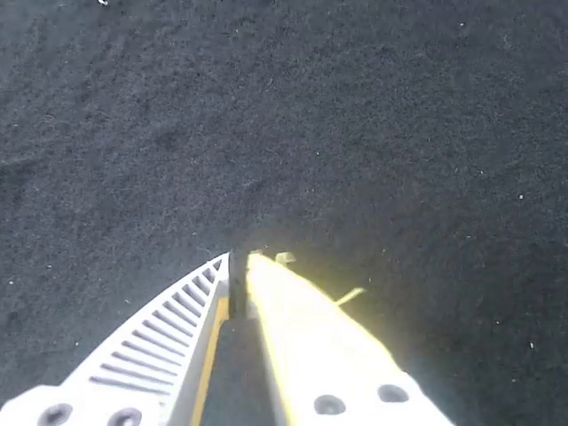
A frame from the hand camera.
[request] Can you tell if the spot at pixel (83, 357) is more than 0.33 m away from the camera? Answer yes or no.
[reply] No.
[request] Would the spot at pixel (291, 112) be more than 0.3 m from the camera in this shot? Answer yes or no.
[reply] No.
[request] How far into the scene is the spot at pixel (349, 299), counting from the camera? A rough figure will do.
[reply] Roughly 0.16 m.
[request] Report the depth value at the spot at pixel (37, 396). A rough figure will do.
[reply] Roughly 0.07 m.
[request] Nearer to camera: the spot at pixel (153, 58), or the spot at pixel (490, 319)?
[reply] The spot at pixel (490, 319).
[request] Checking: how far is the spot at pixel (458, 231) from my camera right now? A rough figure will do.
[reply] Roughly 0.17 m.
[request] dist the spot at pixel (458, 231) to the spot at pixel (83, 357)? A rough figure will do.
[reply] Roughly 0.16 m.
